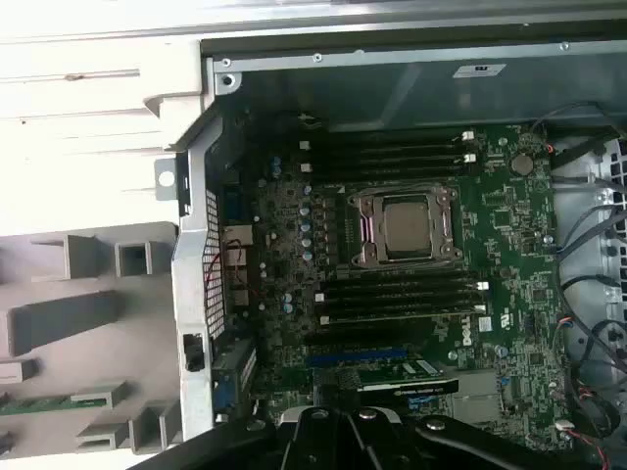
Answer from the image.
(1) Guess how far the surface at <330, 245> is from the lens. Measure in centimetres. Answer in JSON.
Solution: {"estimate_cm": 35.1}
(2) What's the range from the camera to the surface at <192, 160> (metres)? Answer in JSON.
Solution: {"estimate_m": 0.222}
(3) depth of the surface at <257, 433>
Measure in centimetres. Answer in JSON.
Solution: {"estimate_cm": 10.5}
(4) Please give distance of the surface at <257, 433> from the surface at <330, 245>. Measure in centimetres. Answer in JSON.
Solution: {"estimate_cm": 25.3}
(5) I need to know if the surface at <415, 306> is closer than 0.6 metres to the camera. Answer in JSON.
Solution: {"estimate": true}
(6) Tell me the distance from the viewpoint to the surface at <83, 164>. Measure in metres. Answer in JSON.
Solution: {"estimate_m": 0.375}
